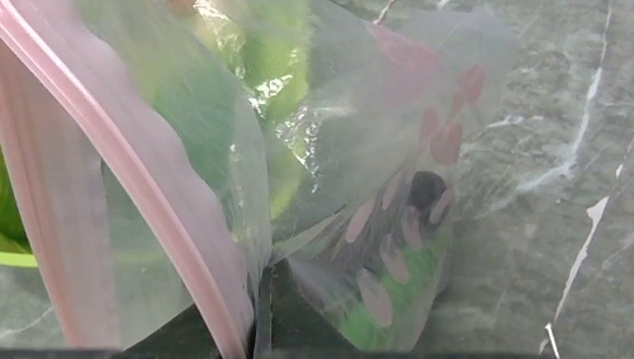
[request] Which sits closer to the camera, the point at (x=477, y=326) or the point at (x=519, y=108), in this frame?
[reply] the point at (x=477, y=326)
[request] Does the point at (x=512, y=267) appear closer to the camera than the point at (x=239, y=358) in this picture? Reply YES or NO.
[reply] NO
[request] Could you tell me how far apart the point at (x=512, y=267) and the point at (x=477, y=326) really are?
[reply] roughly 0.050m
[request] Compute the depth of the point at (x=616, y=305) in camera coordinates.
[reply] roughly 0.378m
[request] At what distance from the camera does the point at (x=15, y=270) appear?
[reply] roughly 0.435m
